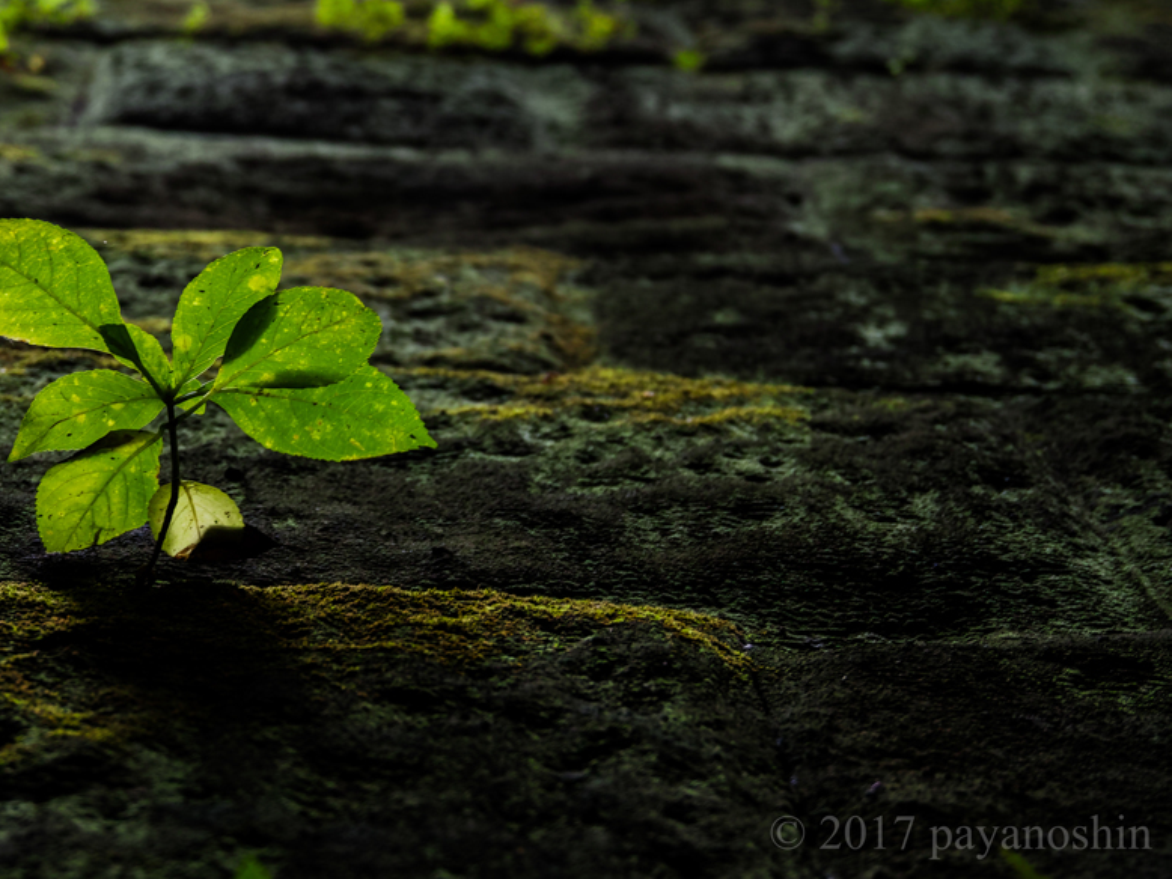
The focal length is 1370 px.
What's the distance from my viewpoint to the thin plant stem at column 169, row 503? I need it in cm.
35.0 cm

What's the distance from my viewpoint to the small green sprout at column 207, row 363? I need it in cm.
34.7 cm

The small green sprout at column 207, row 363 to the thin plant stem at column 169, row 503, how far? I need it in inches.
1.5 in

